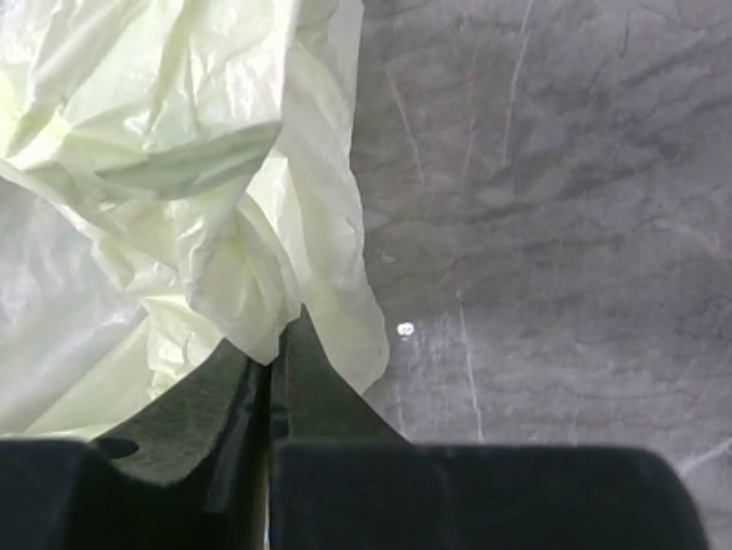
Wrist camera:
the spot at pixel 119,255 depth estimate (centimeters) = 12.7
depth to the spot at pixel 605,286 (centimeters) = 19.9
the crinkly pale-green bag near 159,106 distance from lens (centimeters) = 10.7
